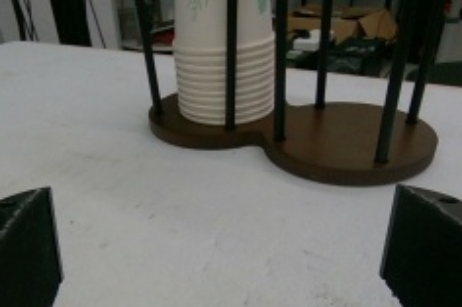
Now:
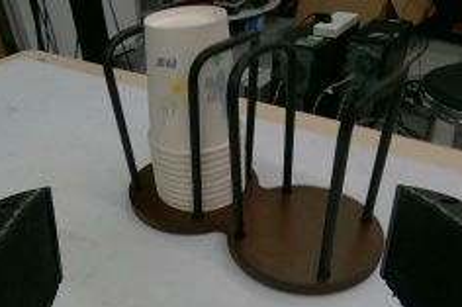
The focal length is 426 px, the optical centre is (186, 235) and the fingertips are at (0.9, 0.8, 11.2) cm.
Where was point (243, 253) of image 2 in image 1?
[287, 151]
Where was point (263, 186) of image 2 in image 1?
[294, 105]
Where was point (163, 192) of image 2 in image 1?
[189, 107]
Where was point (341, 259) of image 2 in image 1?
[395, 150]
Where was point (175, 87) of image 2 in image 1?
out of view
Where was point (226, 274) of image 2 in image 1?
[269, 175]
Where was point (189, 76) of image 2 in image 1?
out of view
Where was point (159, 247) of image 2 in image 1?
[189, 160]
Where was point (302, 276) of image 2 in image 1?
[357, 164]
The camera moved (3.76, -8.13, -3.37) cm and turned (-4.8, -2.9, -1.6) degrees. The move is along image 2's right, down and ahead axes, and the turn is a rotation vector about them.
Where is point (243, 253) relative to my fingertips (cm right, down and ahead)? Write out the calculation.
Match in image 1: (287, 151)
Lens distortion: small
With the camera's turn undone = (287, 151) rotated by (4.8, 2.9, 1.6) degrees = (315, 115)
Disparity in y = 115 - 253 = -138 px
Pixels from centre = 115 - 235 = -120 px
Depth = (focal length * move down - pixels from centre * move ahead) / disparity = (426 * (-8.13) - (-120) * (-3.37)) / (-138) = (-3463.38 - 404.4) / (-138) = -3867.78 / (-138) = 28.0 cm
Right of the camera = (x - centre x) * depth / focal length = (243 - 186) * 28.0 / 426 = 3.7 cm
Down from the camera = (y - centre y) * depth / focal length = (253 - 235) * 28.0 / 426 = 1.2 cm
Offset = (right, down, depth) - fingertips = (3.7, 1.2, 28.0) - (0.9, 0.8, 11.2) = (2.8, 0.4, 16.8) cm
Would the fingertips close on that exact spot? no
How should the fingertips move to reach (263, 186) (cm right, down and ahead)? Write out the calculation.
Match in image 1: (294, 105)
Lens distortion: small
With the camera's turn undone = (294, 105) rotated by (4.8, 2.9, 1.6) degrees = (325, 66)
Disparity in y = 66 - 186 = -120 px
Pixels from centre = 66 - 235 = -169 px
Depth = (focal length * move down - pixels from centre * move ahead) / disparity = (426 * (-8.13) - (-169) * (-3.37)) / (-120) = (-3463.38 - 569.53) / (-120) = -4032.91 / (-120) = 33.6 cm
Right of the camera = (x - centre x) * depth / focal length = (263 - 186) * 33.6 / 426 = 6.1 cm
Down from the camera = (y - centre y) * depth / focal length = (186 - 235) * 33.6 / 426 = -3.9 cm
Offset = (right, down, depth) - fingertips = (6.1, -3.9, 33.6) - (0.9, 0.8, 11.2) = (5.2, -4.7, 22.4) cm
Would the fingertips close on that exact spot? no
